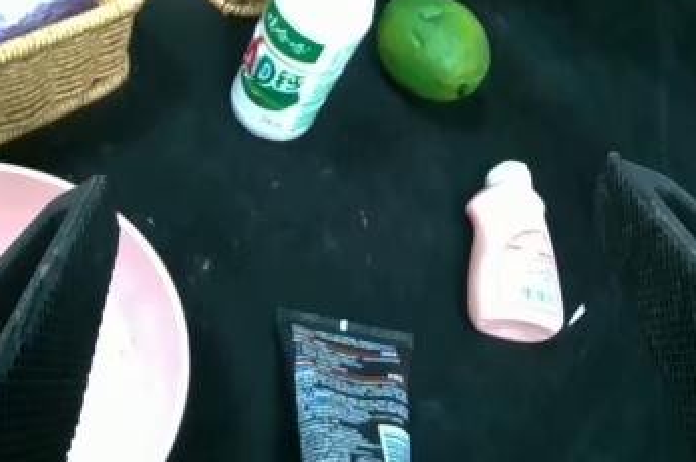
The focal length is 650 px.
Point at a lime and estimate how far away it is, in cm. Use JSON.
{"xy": [433, 45], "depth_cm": 40.2}
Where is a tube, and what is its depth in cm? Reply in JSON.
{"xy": [349, 356], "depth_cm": 31.9}
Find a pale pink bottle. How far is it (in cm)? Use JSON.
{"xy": [513, 292], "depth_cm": 35.4}
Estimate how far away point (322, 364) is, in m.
0.308
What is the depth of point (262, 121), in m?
0.365
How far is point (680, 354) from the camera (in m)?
0.095
